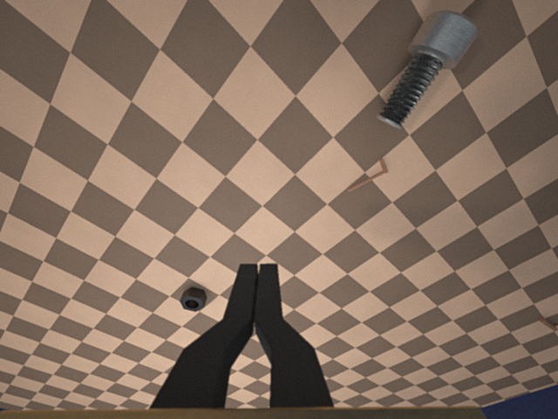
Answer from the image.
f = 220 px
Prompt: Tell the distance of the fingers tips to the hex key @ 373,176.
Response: ~14.3 centimeters.

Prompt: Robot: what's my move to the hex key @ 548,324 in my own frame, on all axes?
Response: 37.4 centimeters to the right / 20.4 centimeters down / 10.6 centimeters forward.

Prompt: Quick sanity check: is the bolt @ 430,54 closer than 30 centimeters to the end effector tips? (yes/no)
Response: Yes.

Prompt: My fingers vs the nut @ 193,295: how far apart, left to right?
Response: 9.0 centimeters to the left.

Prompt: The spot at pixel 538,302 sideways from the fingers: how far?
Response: 34.4 centimeters to the right.

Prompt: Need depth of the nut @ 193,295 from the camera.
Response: ~25.6 centimeters.

